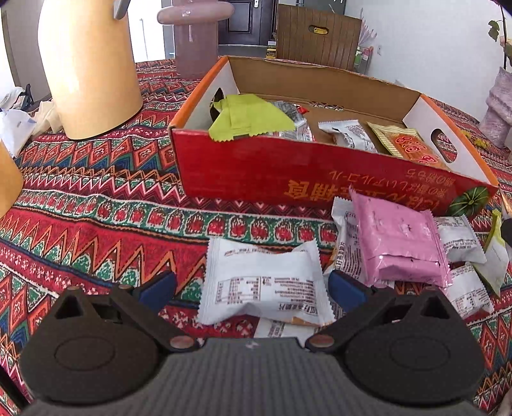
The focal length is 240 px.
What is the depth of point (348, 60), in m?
0.907
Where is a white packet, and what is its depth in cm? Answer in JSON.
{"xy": [266, 285], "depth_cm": 13.5}
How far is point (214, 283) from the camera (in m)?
0.142
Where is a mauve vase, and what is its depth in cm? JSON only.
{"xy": [195, 35], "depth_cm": 34.6}
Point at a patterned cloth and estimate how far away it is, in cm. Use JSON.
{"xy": [96, 198], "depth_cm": 19.4}
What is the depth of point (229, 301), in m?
0.132
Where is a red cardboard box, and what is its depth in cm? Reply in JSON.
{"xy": [314, 179], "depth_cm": 17.4}
